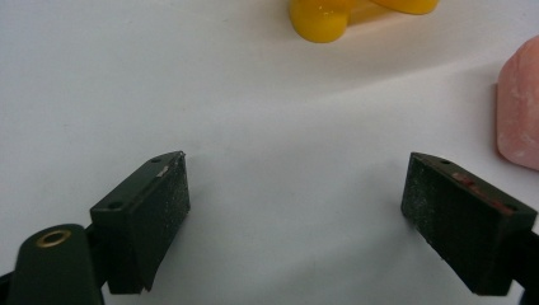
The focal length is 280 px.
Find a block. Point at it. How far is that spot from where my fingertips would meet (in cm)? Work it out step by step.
Where the fingertips would meet: pixel (294, 168), depth ≈ 11.2 cm
Block: pixel (520, 108), depth ≈ 10.3 cm
Forward = object depth - fingertip depth = 10.3 - 11.2 = -0.9 cm
Right of the fingertips ≈ 8.5 cm
Down from the fingertips ≈ -2.3 cm
Distance = √(forward² + right² + down²) = √((-0.9)² + 8.5² + (-2.3)²) = 8.9 cm
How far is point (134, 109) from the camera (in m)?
0.120
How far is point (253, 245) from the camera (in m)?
0.094
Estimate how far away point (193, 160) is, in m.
0.110
